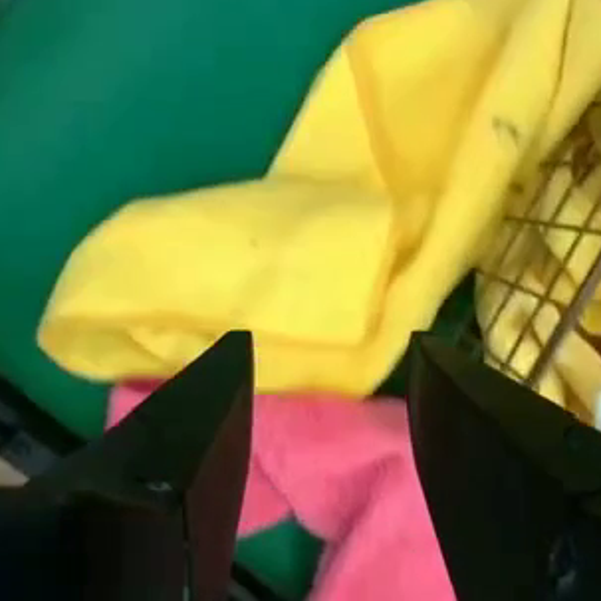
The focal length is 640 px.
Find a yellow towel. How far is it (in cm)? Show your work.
Location: (314, 254)
Opposite edges: (315, 84), (463, 275)
Span in pixels = √((463 - 315)² + (275 - 84)²) = 242 px
True span ≈ 11.0 cm
Depth = focal length · true span / span in pixels = 640 · 11.0 / 242 = 29.1 cm
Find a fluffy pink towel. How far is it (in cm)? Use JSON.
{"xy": [332, 455], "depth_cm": 29.9}
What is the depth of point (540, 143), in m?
0.28
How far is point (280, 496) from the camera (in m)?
0.30
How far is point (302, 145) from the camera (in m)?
0.30
